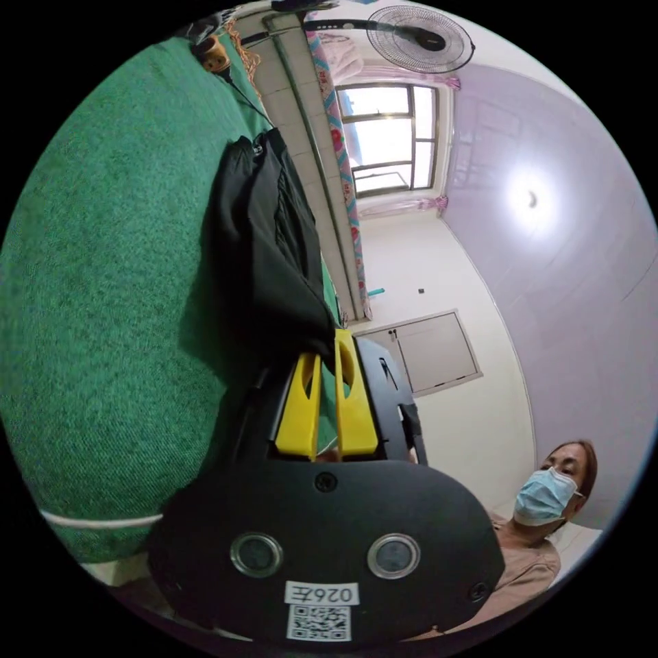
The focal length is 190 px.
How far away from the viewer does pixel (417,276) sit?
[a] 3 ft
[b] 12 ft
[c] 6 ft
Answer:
b
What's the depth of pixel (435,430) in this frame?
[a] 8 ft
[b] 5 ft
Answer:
a
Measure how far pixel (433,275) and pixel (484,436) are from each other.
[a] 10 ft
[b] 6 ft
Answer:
a
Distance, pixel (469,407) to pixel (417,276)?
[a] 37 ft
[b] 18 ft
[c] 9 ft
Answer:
c
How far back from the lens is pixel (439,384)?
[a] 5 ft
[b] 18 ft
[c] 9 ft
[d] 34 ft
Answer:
c
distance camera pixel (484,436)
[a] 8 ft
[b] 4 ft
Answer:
a
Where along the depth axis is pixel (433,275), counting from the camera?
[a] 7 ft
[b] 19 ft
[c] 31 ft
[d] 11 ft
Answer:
d
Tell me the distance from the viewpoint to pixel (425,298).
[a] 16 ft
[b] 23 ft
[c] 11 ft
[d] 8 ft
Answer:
c
